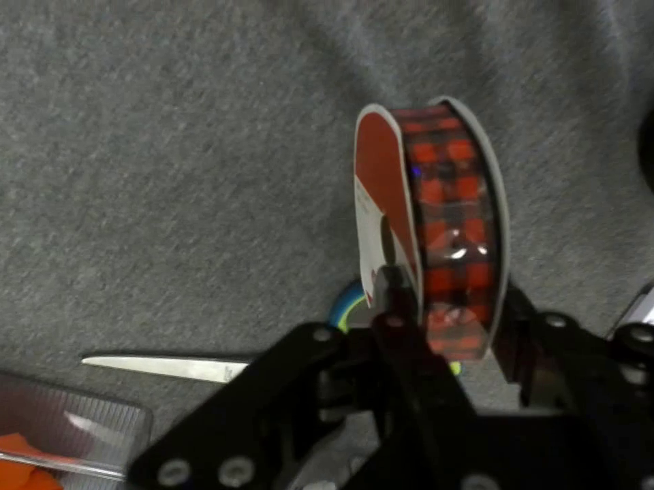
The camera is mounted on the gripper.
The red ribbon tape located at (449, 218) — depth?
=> It's 5.5 in away.
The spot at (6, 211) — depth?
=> It's 8.9 in away.
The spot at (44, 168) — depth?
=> It's 8.6 in away.
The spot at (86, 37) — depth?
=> It's 7.8 in away.
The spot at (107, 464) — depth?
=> It's 11.1 in away.
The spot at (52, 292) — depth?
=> It's 9.6 in away.
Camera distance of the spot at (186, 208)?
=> 9.1 in or so.
